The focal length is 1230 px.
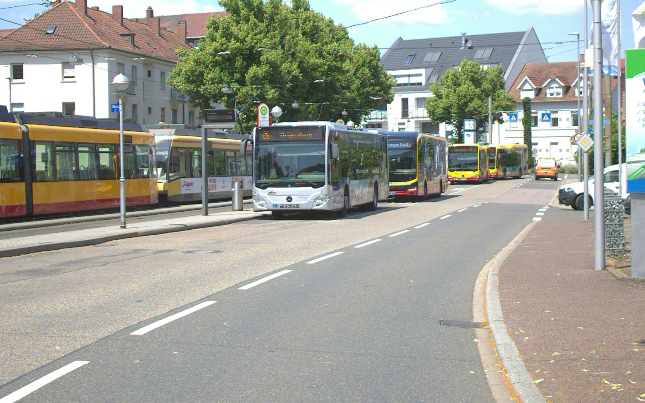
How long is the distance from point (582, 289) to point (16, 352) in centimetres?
812

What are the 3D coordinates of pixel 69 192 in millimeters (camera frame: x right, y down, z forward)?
(-7954, -276, 38630)

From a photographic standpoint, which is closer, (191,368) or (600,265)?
(191,368)

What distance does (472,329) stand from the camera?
12709mm

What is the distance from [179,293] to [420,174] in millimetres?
41828

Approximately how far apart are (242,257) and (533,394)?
13.1 meters

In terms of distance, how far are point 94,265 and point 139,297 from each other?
4.78m

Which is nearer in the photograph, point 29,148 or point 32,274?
point 32,274

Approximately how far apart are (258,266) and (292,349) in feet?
29.3

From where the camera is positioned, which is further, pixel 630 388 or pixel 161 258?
pixel 161 258

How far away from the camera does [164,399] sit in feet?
27.5

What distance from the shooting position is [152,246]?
80.4ft

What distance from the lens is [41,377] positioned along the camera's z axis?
9.08 meters

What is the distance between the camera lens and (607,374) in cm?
934

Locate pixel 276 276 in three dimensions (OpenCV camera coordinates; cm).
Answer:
(-66, 107, 1768)

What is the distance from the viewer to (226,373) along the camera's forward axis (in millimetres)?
9512

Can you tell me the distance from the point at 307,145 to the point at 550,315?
24910 millimetres

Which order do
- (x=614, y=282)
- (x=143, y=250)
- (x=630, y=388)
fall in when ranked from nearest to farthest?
1. (x=630, y=388)
2. (x=614, y=282)
3. (x=143, y=250)

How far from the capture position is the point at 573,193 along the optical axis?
152 ft

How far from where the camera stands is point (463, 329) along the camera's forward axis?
1272 centimetres

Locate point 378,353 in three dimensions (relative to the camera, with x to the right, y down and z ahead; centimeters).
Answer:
(49, 132, 1078)

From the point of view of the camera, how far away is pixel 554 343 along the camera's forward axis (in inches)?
440

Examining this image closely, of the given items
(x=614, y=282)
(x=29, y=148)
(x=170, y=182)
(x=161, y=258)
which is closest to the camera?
(x=614, y=282)
